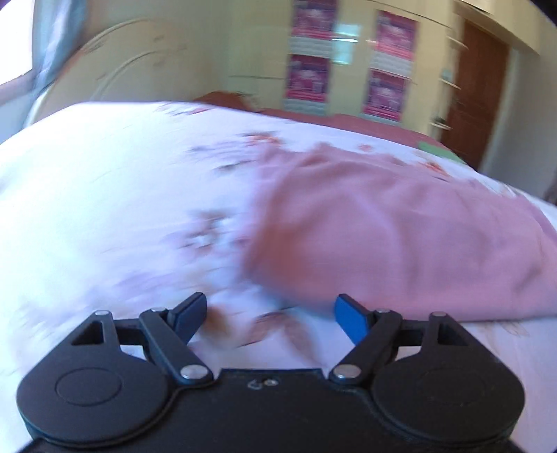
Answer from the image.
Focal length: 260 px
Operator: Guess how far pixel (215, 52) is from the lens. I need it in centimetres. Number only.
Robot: 172.5
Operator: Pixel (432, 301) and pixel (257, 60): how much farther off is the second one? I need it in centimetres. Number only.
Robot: 184.3
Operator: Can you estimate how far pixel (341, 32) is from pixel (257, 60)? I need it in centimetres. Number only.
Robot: 82.2
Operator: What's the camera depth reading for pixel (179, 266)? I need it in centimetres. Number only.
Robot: 17.0
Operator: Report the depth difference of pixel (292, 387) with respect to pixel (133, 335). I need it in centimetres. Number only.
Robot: -3.1
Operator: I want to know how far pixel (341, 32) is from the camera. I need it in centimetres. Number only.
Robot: 171.0
